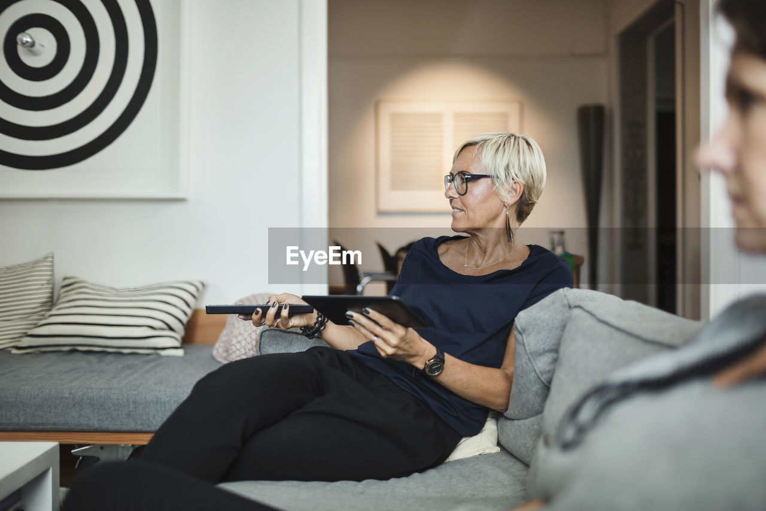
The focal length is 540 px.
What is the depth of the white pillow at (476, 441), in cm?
126.0
